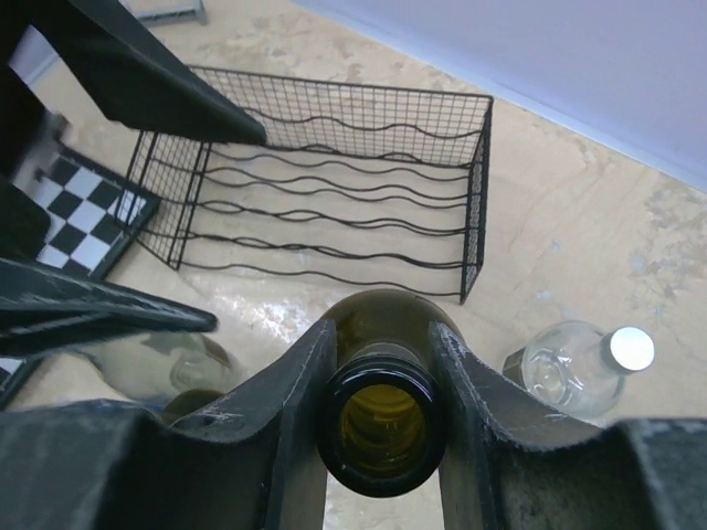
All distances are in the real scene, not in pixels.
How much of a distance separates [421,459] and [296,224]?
0.552m

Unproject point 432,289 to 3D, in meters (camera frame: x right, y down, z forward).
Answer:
(0.100, 0.031, 0.600)

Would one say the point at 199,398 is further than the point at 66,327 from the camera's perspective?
Yes

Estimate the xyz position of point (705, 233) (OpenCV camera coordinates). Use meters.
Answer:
(0.474, -0.043, 0.610)

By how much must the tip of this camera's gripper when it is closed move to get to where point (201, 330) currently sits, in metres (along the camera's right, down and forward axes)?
(-0.066, -0.003, 0.038)

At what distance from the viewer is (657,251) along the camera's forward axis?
0.604m

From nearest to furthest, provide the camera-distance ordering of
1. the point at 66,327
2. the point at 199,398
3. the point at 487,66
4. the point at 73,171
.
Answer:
the point at 66,327
the point at 199,398
the point at 73,171
the point at 487,66

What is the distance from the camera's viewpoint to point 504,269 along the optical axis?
0.605 meters

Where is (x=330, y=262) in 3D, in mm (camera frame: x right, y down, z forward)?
(-28, -3, 620)

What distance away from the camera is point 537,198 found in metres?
0.638

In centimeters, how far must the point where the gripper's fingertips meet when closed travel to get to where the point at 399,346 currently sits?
2.9

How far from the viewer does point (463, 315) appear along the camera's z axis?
0.588 m

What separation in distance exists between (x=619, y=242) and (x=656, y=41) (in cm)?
24.4

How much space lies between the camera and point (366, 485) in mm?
104

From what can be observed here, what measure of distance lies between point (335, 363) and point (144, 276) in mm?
565

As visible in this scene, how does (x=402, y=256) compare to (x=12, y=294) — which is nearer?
(x=12, y=294)

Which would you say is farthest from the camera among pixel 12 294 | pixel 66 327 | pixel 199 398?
pixel 199 398

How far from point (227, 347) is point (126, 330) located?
0.414 metres

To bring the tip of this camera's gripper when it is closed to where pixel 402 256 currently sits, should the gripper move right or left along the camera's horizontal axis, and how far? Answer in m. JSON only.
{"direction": "right", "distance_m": 0.056}

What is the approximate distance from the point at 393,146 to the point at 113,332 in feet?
1.778

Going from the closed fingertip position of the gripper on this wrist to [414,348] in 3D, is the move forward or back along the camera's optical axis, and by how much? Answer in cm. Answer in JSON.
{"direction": "back", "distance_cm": 1.9}

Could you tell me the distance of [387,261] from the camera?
61.6cm

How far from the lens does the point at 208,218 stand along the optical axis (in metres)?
0.650

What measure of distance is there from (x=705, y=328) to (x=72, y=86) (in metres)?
0.934

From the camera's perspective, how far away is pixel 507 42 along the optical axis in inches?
25.80

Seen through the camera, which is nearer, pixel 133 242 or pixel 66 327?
pixel 66 327

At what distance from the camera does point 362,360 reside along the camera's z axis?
0.108m
